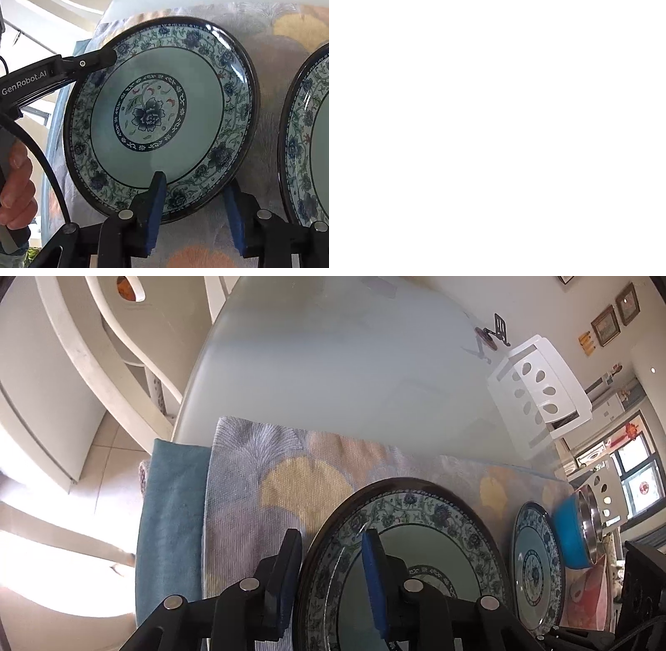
Query: depth of the patterned cloth near (x=267, y=32)
Give it in millimeters.
Result: 126 millimeters
Query: depth of pixel (x=186, y=74)
Give it in millimeters.
Result: 143 millimeters
Query: depth of pixel (x=52, y=219)
Give it in millimeters.
Result: 191 millimeters
Query: depth of pixel (x=180, y=210)
Give it in millimeters.
Result: 113 millimeters
